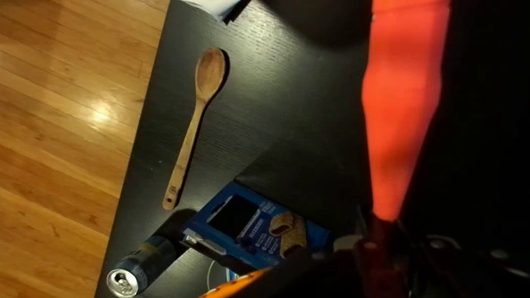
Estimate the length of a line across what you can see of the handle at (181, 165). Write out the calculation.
Actual span: about 20.9 cm
Edges: (167, 210), (202, 101)
Span in pixels = sqrt((202 - 167)^2 + (210 - 101)^2) = 114 px
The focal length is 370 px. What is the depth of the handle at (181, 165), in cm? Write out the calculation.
Distance from the camera = focal length * actual span / span in pixels = 370 * 20.9 / 114 = 67.8 cm
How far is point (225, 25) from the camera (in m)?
0.579
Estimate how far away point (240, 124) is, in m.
0.623
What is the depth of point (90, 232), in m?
1.596
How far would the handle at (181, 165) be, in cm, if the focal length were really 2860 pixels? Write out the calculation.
Distance from the camera = focal length * actual span / span in pixels = 2860 * 20.9 / 114 = 524.3 cm
